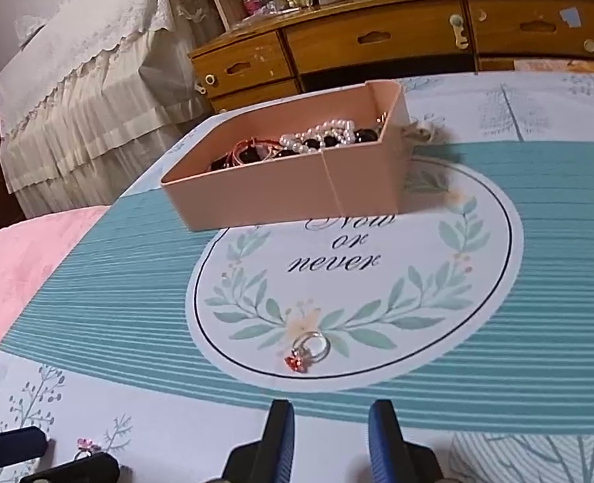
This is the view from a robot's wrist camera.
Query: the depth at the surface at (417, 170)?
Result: Around 277 mm.
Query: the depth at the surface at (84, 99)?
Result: Around 1363 mm.
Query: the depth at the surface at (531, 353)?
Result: Around 139 mm.
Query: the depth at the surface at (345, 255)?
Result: Around 227 mm.
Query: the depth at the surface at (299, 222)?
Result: Around 271 mm.
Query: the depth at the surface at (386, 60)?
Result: Around 983 mm.
